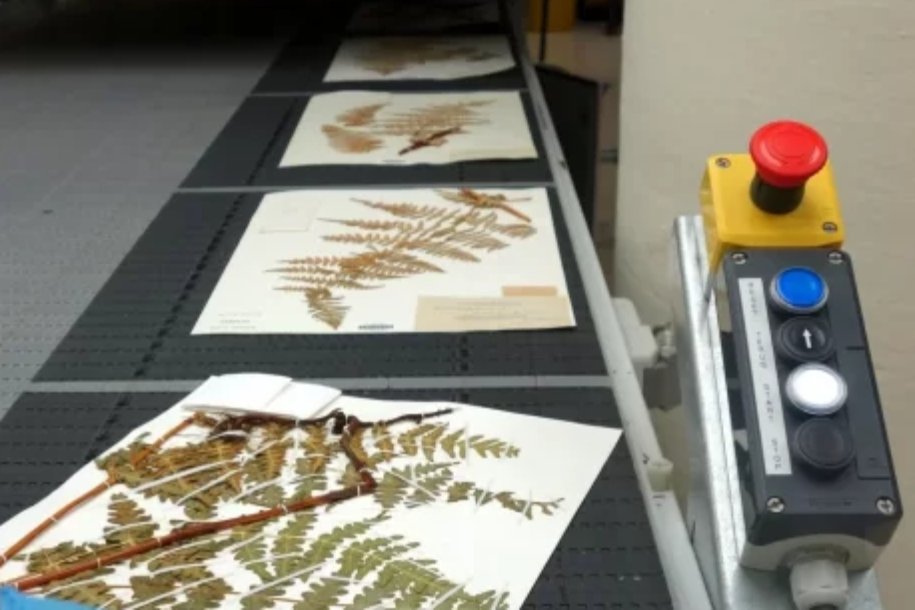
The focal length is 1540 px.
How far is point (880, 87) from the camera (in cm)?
107.6
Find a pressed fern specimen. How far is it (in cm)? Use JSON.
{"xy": [282, 531], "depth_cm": 80.6}
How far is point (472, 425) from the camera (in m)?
0.906
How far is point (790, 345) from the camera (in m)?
0.791
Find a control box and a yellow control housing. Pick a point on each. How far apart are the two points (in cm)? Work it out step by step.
Control box: at (806, 409), depth: about 76.8 cm
Yellow control housing: at (758, 225), depth: about 83.5 cm
Difference across the image: about 9.9 cm
Depth difference = 83.5 - 76.8 = 6.7 cm
Total distance = sqrt(difference across the image^2 + depth difference^2) = sqrt(9.9^2 + 6.7^2) = 12.0 cm
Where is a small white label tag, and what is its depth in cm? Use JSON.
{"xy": [764, 379], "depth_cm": 78.3}
